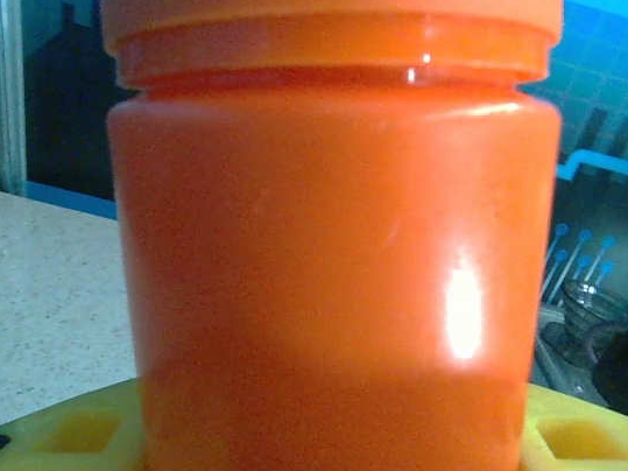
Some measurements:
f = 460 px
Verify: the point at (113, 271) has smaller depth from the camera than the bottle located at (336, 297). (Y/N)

N

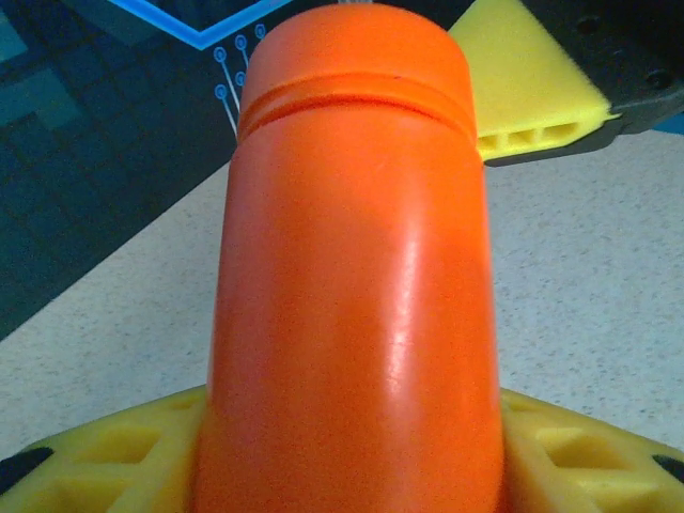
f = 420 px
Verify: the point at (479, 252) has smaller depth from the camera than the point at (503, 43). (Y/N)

Y

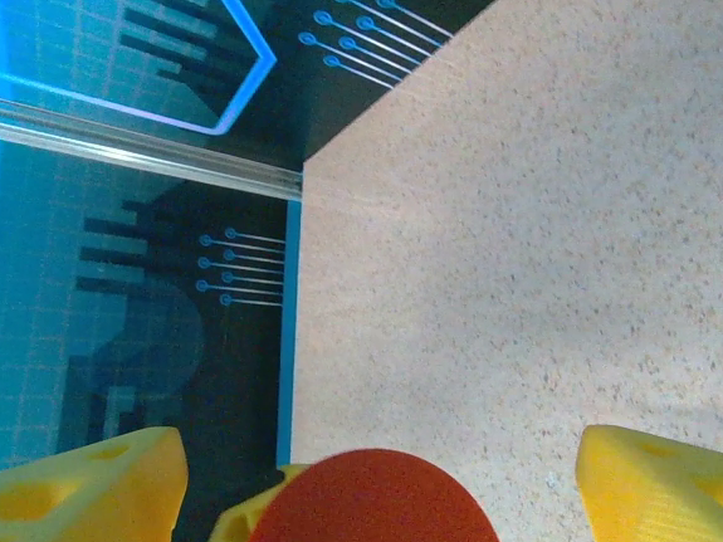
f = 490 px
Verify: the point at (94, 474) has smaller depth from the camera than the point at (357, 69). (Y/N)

Y

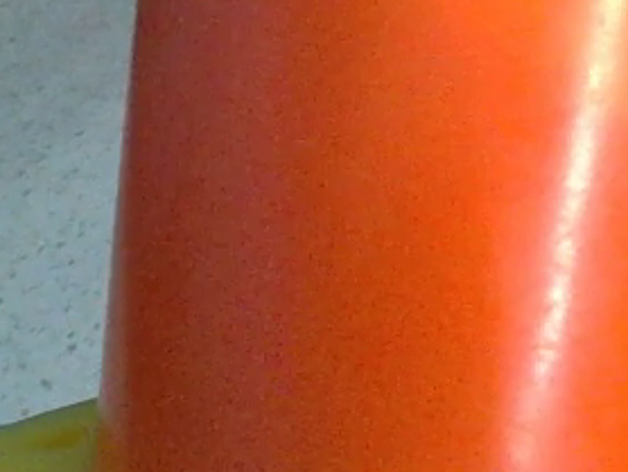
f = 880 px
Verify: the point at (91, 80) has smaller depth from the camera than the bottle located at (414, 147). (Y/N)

N

